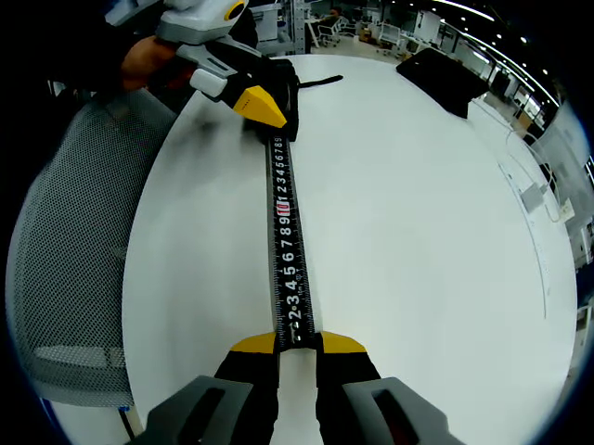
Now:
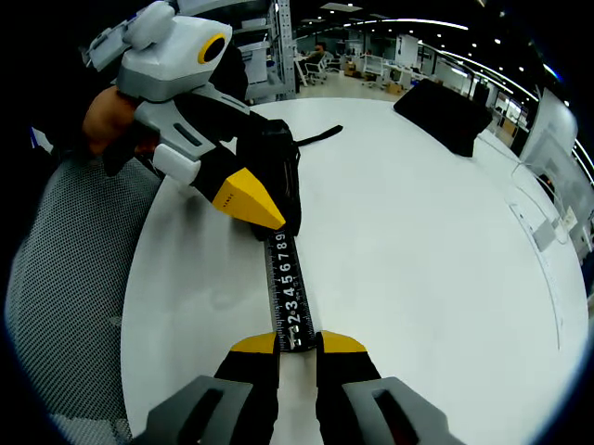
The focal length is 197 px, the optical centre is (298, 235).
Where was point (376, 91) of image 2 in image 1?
[390, 59]
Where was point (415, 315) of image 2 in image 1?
[391, 214]
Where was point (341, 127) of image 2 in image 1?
[341, 77]
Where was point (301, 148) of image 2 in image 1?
[302, 90]
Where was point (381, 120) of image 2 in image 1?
[382, 77]
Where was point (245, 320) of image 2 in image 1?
[244, 203]
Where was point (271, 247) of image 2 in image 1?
[271, 149]
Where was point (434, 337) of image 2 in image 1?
[411, 238]
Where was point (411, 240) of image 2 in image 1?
[392, 160]
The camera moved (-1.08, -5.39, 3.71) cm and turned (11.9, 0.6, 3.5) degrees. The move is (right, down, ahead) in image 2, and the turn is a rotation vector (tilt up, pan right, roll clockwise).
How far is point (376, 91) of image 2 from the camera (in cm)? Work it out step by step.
Same point in image 1: (390, 59)
Lens distortion: too large to triangulate
Depth: about 272.8 cm
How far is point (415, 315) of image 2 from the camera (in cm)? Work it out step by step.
Same point in image 1: (391, 214)
Lens distortion: too large to triangulate
Depth: about 12.7 cm
